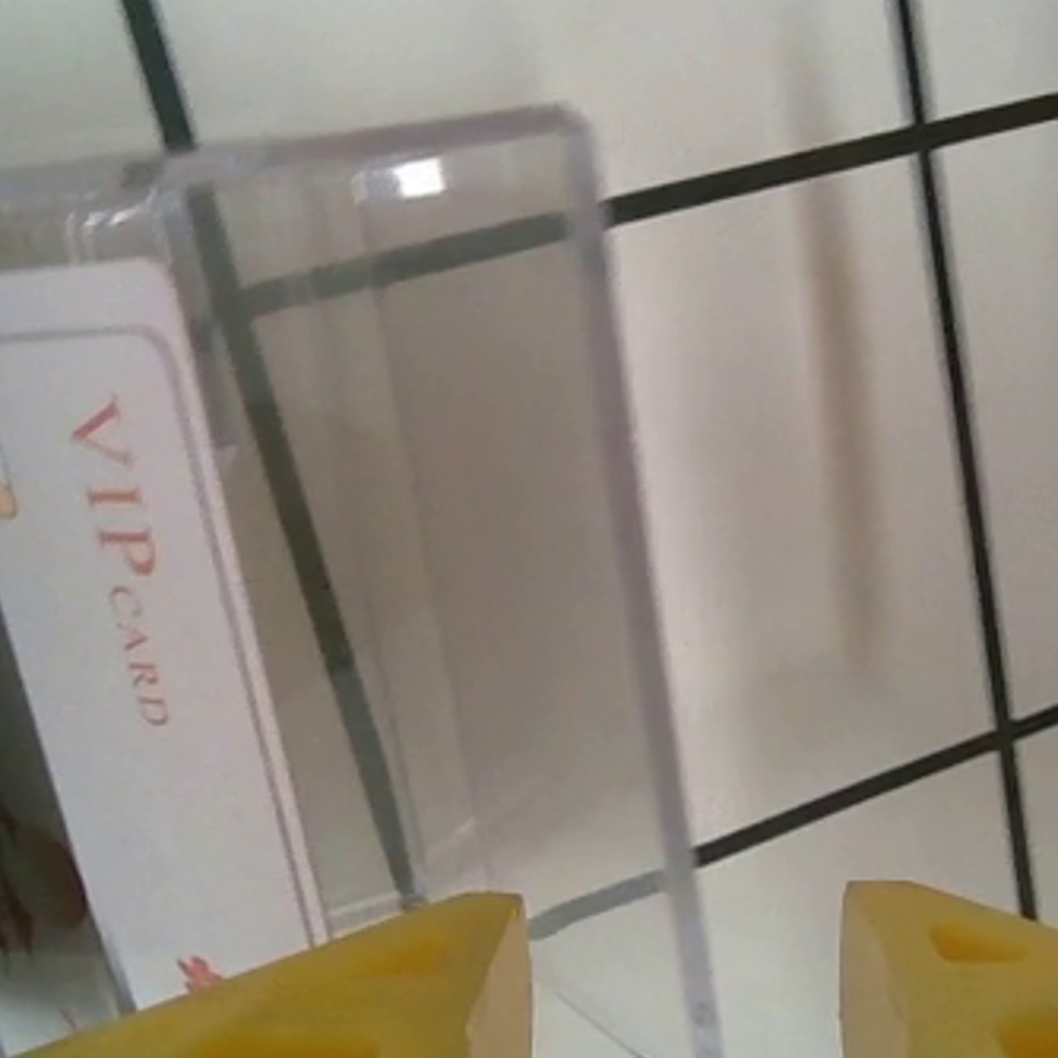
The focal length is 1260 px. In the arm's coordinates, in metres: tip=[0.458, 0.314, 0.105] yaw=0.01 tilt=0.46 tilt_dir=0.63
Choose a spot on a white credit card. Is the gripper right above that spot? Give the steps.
White credit card: at (36, 394)
Going straight down, the gripper lands at: (441, 620)
Gap right in the image ≈ -0.043 m
Gap up in the image ≈ 0.039 m
Image right, in the arm's axes = (cos(yaw), sin(yaw)) = (cos(0.01), sin(0.01)) = (1.000, 0.010)
Image up, in the arm's axes = (-sin(yaw), cos(yaw)) = (-0.010, 1.000)
Move = gap right × image right + gap up × image up = -0.043 × (1.000, 0.010) + 0.039 × (-0.010, 1.000) = (-0.043, 0.039) m
Goal = tip + move = (0.458, 0.314) + (-0.043, 0.039) = (0.415, 0.353) m
Distance to move = √((-0.043)² + 0.039²) = 0.058 m
Lined up (within 0.02 m)? 0.058 ≥ 0.02, so no
